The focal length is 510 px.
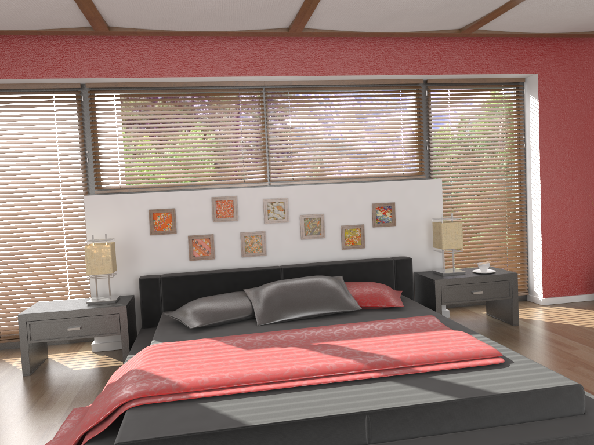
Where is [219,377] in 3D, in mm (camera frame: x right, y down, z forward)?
(-337, 675, 2239)

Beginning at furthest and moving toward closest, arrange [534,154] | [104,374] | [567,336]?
1. [534,154]
2. [567,336]
3. [104,374]

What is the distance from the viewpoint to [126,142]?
13.8ft

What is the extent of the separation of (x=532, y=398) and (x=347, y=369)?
2.48 ft

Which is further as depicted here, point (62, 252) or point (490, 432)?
point (62, 252)

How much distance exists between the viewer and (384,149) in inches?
183

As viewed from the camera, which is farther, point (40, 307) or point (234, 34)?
point (234, 34)

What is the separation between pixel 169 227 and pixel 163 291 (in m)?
0.50

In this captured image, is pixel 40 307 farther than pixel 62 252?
No

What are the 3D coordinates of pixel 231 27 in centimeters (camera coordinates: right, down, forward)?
(-47, -141, 371)

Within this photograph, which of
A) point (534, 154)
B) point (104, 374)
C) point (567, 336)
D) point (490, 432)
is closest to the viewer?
point (490, 432)

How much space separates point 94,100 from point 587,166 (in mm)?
4371

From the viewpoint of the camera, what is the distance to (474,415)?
79.3 inches

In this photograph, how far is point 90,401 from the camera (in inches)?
117

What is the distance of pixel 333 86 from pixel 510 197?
197cm

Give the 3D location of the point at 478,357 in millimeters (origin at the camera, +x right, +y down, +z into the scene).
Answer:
(845, 629, 2389)

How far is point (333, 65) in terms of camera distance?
14.0 feet

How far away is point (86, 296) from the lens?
4.20 m

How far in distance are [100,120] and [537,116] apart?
12.5 ft

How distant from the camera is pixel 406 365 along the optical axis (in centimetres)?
233

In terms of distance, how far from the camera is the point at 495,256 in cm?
482

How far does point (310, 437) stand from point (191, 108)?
10.1 feet

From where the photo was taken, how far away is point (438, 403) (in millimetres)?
1994
